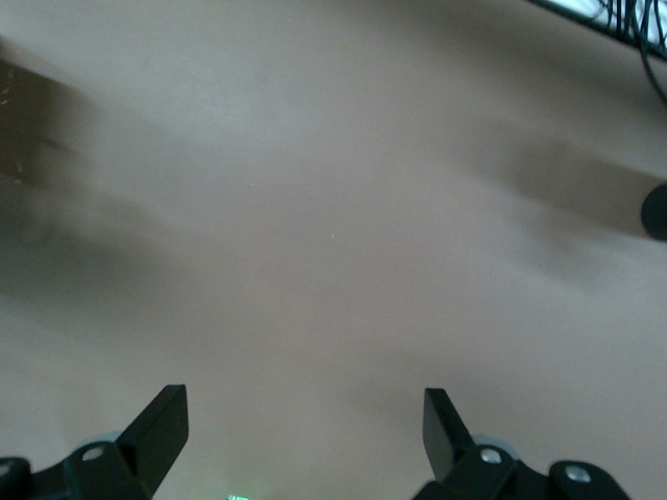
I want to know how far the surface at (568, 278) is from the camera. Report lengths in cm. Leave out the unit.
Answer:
64.3
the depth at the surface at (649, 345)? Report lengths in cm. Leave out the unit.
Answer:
65.1
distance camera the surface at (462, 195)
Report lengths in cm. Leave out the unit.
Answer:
63.4
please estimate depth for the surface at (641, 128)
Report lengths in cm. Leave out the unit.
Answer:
61.5
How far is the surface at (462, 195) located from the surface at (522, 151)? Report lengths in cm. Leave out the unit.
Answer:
11.4
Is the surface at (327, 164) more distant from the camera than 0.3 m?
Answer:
yes
